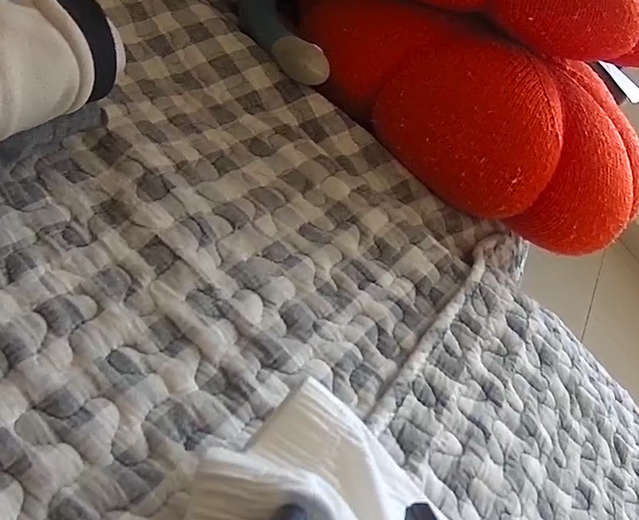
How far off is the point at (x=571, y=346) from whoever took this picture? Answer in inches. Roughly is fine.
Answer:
16 in
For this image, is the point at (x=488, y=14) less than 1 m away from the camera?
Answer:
yep
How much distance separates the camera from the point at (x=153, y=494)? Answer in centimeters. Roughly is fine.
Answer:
20 cm
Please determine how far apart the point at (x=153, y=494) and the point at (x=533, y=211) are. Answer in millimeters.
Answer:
356 mm
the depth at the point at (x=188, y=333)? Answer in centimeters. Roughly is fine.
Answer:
26 cm
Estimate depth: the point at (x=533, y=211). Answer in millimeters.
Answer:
447 mm
